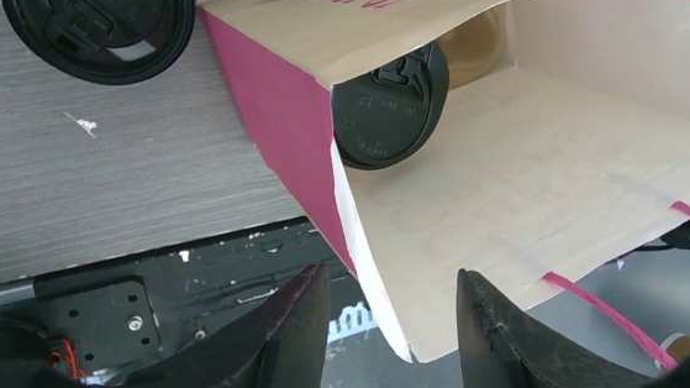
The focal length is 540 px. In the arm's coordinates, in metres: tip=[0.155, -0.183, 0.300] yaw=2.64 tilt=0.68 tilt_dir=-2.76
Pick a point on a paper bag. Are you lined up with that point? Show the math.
Paper bag: pixel (630, 114)
Going straight down, the gripper lands at: (358, 246)
Gap right in the picture ≈ 0.200 m
Gap up in the picture ≈ 0.014 m
Picture right, in the arm's axes = (cos(yaw), sin(yaw)) = (cos(2.64), sin(2.64)) = (-0.877, 0.481)
Picture up, in the arm's axes = (-sin(yaw), cos(yaw)) = (-0.481, -0.877)
Move = gap right × picture right + gap up × picture up = 0.200 × (-0.877, 0.481) + 0.014 × (-0.481, -0.877) = (-0.182, 0.084) m
Goal = tip + move = (0.155, -0.183) + (-0.182, 0.084) = (-0.027, -0.099) m
Distance to move = √((-0.182)² + 0.084²) = 0.200 m
Lined up (within 0.02 m)? 0.200 ≥ 0.02, so no
